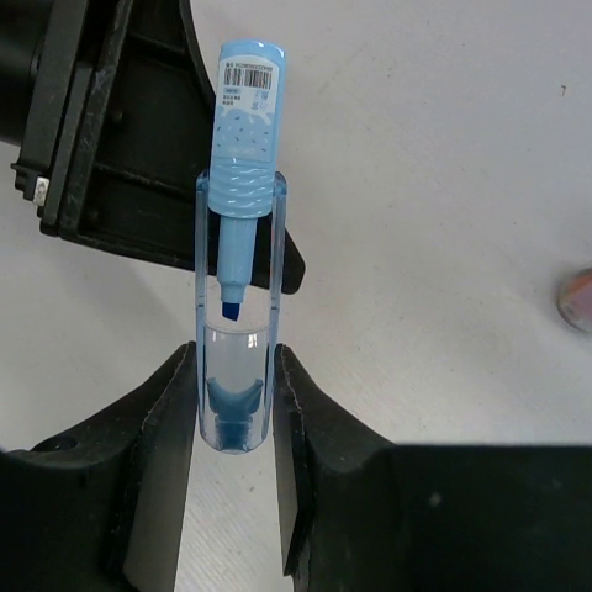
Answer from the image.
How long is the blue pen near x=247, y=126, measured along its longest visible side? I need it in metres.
around 0.08 metres

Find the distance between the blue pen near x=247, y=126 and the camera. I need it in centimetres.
around 13 centimetres

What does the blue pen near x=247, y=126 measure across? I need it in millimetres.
around 17 millimetres

